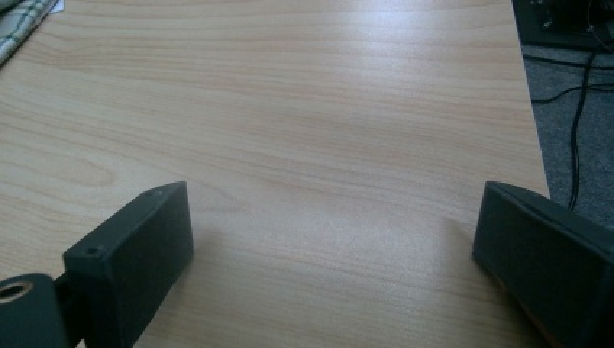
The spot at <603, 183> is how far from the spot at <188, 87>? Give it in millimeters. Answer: 1113
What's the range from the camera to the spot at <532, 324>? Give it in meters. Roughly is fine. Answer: 0.09
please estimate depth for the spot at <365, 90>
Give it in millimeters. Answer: 132
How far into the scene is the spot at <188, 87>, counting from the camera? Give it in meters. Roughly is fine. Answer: 0.13
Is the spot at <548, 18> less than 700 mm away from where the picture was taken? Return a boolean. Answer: false
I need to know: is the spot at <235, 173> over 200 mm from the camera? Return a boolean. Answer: false
